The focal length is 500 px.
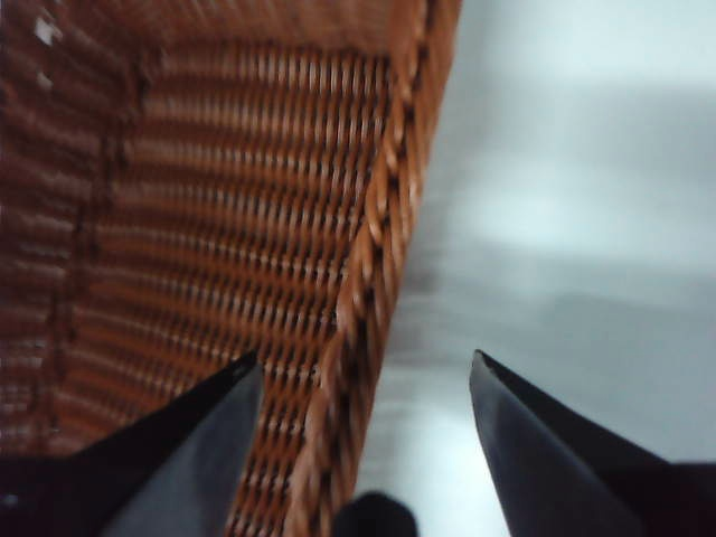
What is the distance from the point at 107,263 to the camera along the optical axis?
240 mm

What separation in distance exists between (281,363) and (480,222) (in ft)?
0.33

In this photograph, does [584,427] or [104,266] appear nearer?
[584,427]

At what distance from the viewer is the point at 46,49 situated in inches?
8.52

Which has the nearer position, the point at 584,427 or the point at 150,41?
the point at 584,427

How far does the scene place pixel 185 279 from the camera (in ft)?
0.74

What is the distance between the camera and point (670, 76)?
0.18m

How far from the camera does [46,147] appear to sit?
0.22 metres

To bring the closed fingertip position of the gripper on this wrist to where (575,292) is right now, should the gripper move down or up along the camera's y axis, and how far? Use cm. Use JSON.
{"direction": "up", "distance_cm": 2.0}

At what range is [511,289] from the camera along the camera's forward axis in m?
0.20

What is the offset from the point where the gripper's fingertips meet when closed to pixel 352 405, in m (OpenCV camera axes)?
(-0.005, 0.008, 0.015)

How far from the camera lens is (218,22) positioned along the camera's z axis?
225 mm

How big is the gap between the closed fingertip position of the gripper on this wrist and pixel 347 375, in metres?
0.01

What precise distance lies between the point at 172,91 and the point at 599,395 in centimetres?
22.4

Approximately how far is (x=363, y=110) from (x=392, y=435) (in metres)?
0.13

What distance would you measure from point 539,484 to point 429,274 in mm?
119

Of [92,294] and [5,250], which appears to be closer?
[5,250]

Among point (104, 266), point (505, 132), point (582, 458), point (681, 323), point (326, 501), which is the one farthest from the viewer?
point (104, 266)

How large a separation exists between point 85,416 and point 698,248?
262 millimetres

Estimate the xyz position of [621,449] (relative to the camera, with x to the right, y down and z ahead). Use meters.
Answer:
(0.042, 0.030, 0.084)

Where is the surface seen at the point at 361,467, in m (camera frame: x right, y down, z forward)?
(-0.002, 0.082, 0.206)

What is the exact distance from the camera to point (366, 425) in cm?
14.3

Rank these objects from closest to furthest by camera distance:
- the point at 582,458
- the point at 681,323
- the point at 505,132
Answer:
1. the point at 582,458
2. the point at 681,323
3. the point at 505,132

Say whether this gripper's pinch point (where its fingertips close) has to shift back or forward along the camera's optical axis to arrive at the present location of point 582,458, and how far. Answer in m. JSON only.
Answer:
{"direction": "back", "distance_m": 0.042}

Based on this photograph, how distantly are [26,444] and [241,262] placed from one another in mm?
132

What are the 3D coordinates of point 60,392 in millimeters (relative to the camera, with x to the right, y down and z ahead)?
(-144, 59, 239)

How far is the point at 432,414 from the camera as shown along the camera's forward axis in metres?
0.20
